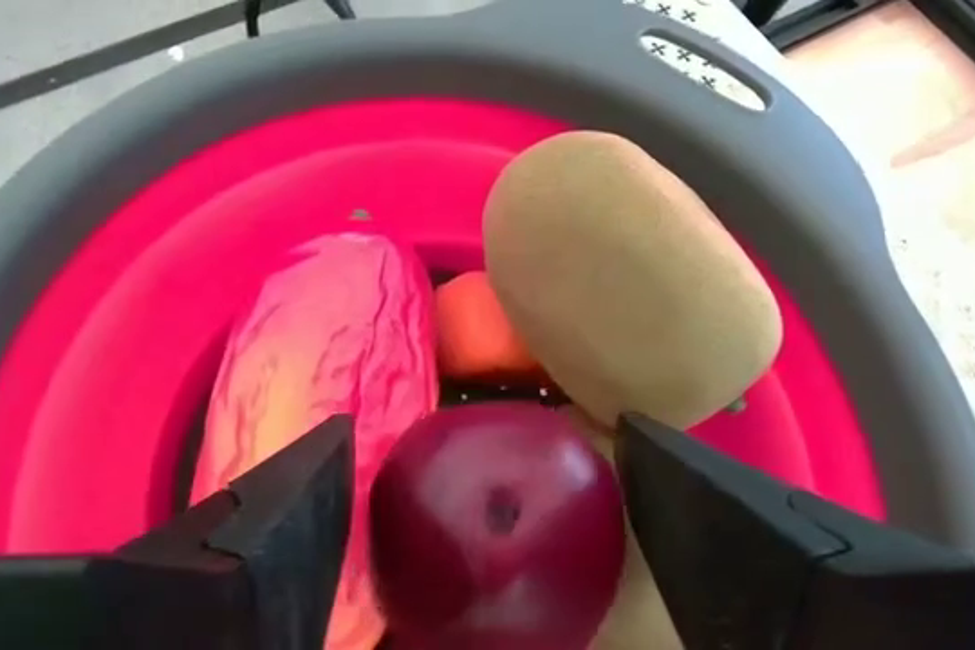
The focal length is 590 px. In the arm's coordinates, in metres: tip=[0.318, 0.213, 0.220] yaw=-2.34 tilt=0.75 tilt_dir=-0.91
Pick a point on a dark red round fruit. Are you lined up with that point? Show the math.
Dark red round fruit: pixel (499, 522)
Spot straight below the gripper: (482, 432)
Error right in the image ≈ -0.001 m
Error up in the image ≈ -0.016 m
Image right, in the arm's axes = (cos(yaw), sin(yaw)) = (cos(-2.34), sin(-2.34)) = (-0.696, -0.718)
Image up, in the arm's axes = (-sin(yaw), cos(yaw)) = (0.718, -0.696)
Move = error right * image right + error up * image up = -0.001 * (-0.696, -0.718) + (-0.016) * (0.718, -0.696) = (-0.011, 0.012) m
Goal = tip + move = (0.318, 0.213) + (-0.011, 0.012) = (0.307, 0.225) m
Distance to move = sqrt((-0.011)^2 + 0.012^2) = 0.016 m
Lined up (within 0.02 m)? 0.016 < 0.02, so yes
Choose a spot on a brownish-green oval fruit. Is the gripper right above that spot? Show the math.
Brownish-green oval fruit: pixel (631, 287)
Spot straight below the gripper: (482, 432)
Error right in the image ≈ 0.027 m
Error up in the image ≈ 0.026 m
Image right, in the arm's axes = (cos(yaw), sin(yaw)) = (cos(-2.34), sin(-2.34)) = (-0.696, -0.718)
Image up, in the arm's axes = (-sin(yaw), cos(yaw)) = (0.718, -0.696)
Move = error right * image right + error up * image up = 0.027 * (-0.696, -0.718) + 0.026 * (0.718, -0.696) = (0.000, -0.037) m
Goal = tip + move = (0.318, 0.213) + (0.000, -0.037) = (0.318, 0.176) m
Distance to move = sqrt(0.000^2 + (-0.037)^2) = 0.037 m
Lined up (within 0.02 m)? 0.037 >= 0.02, so no
